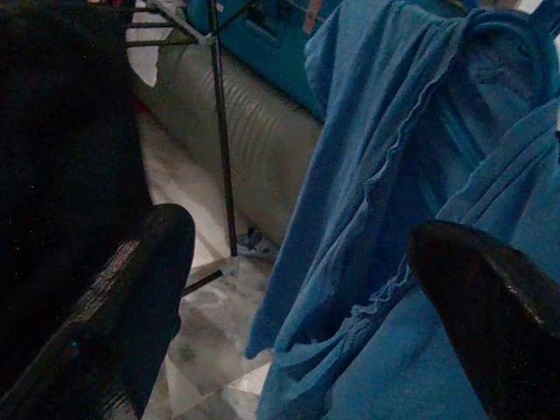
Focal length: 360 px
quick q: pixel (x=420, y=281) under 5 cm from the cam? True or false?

False.

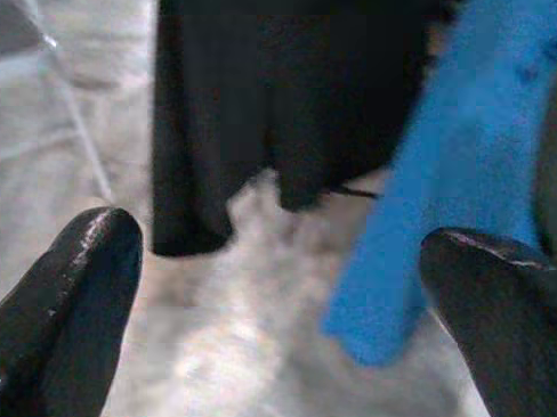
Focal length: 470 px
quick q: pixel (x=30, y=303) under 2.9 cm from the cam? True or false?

False.

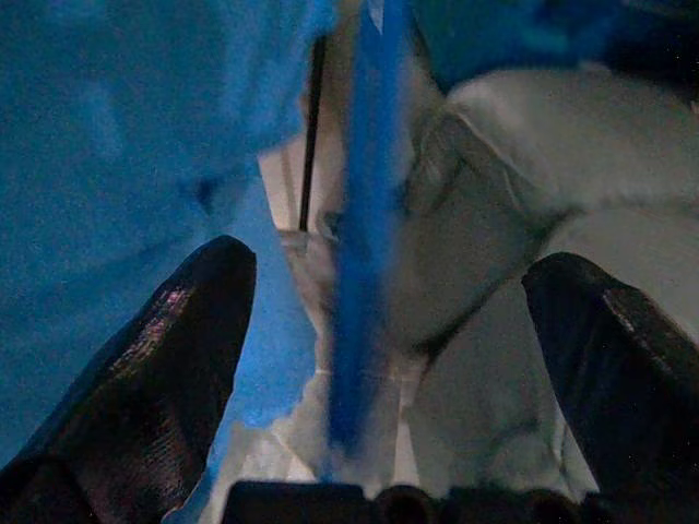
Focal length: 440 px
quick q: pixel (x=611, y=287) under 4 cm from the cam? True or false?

False.

